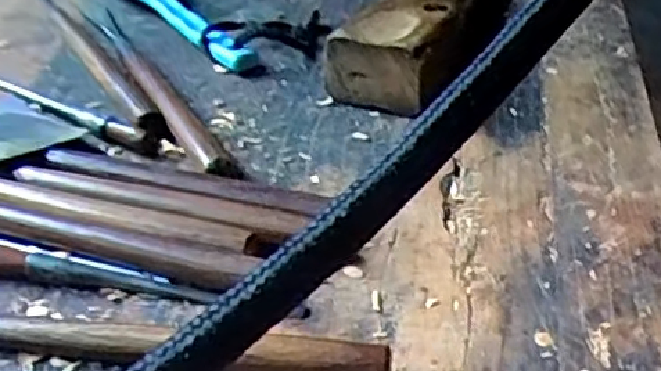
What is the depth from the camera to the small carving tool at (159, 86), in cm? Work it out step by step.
Edges: (91, 18), (223, 175)
True size across the line of sight ~ 12.9 cm
Apparent size = sqrt((223 - 91)**2 + (175 - 18)**2) = 205 px
Focal length ~ 810 px
Depth = focal length * true size / apparent size = 810 * 12.9 / 205 = 51.0 cm
